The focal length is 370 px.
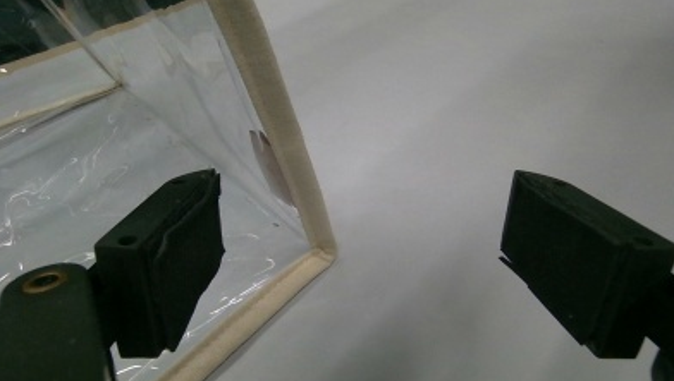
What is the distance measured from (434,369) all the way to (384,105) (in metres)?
0.16

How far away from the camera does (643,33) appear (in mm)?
277

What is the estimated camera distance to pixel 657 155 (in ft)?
0.61

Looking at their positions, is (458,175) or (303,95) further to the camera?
(303,95)

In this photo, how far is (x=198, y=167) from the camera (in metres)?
0.22

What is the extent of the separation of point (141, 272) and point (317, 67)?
0.808ft

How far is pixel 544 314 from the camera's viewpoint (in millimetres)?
136

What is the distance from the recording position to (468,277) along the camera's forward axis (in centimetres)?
15.0

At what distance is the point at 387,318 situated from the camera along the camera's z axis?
0.14 meters

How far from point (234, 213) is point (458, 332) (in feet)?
0.38

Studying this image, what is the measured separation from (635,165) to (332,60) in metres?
0.21

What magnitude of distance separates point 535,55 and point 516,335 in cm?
21.8

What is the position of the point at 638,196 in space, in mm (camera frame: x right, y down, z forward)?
(139, 3, 170)

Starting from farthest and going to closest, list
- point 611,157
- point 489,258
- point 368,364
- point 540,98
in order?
point 540,98
point 611,157
point 489,258
point 368,364

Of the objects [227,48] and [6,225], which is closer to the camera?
[227,48]

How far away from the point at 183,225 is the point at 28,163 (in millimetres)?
227

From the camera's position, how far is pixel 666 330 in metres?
0.07

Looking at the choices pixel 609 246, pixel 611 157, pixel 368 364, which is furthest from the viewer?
pixel 611 157

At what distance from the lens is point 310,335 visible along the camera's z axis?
13.9cm

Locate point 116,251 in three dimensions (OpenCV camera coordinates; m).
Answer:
(-0.039, 0.011, 0.066)

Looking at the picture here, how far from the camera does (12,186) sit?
0.22 meters

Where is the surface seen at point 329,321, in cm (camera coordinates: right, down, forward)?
(-0.3, 5.0, 14.2)

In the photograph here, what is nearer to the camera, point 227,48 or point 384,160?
point 227,48
